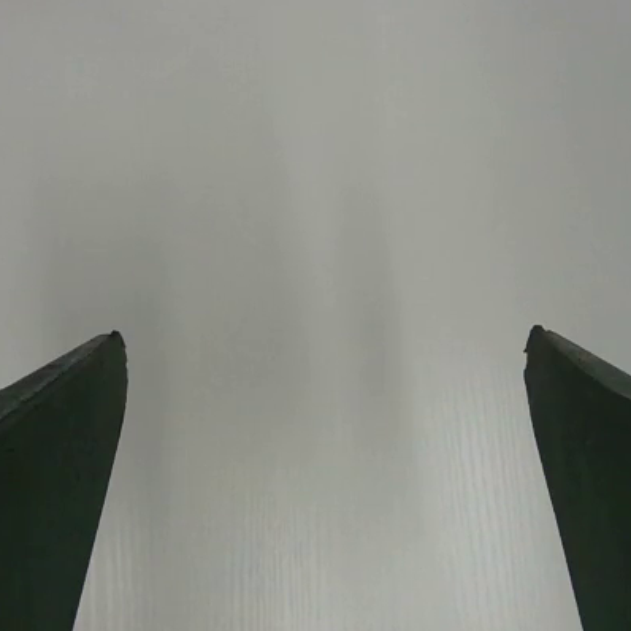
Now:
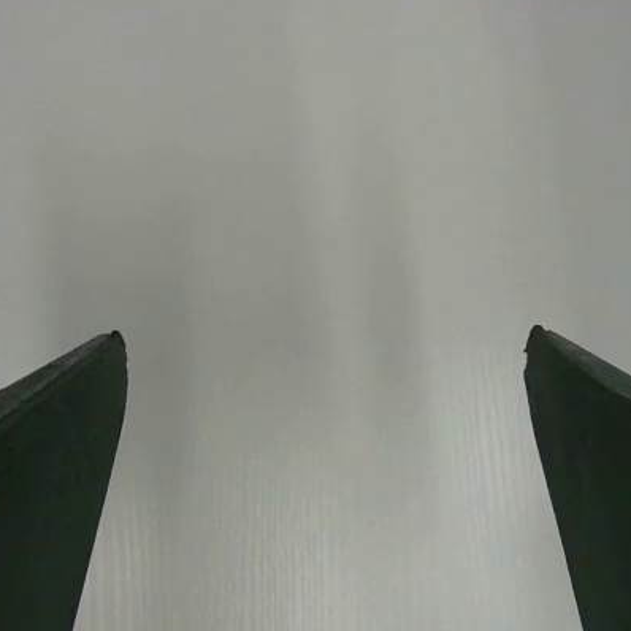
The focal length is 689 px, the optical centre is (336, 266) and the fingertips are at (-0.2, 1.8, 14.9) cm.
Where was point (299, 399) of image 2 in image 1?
[286, 406]
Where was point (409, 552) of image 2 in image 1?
[396, 558]
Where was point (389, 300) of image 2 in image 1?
[375, 308]
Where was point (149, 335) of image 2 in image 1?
[142, 344]
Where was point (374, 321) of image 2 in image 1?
[361, 328]
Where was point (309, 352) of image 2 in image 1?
[296, 359]
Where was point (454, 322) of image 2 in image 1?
[440, 329]
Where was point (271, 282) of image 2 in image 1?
[257, 292]
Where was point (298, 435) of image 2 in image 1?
[286, 441]
